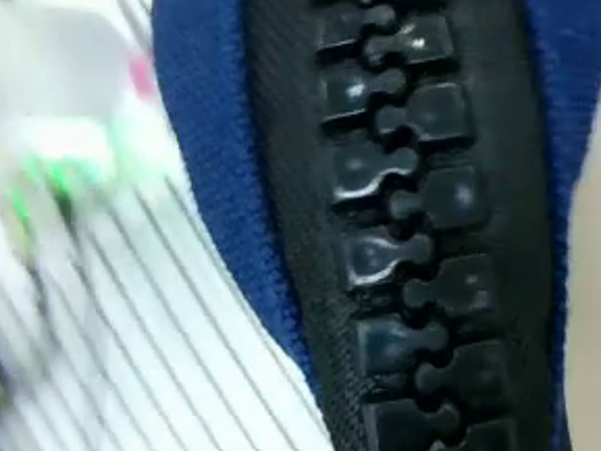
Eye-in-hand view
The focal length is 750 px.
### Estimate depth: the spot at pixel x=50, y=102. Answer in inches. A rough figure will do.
21 inches.

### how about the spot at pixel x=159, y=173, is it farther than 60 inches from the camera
No.

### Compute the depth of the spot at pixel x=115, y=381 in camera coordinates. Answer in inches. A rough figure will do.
25 inches.

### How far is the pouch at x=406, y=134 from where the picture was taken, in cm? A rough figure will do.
7 centimeters.

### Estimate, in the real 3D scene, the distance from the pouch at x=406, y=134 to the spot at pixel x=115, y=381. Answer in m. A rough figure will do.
0.61 meters.

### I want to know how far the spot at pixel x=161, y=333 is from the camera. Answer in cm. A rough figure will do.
61 centimeters.

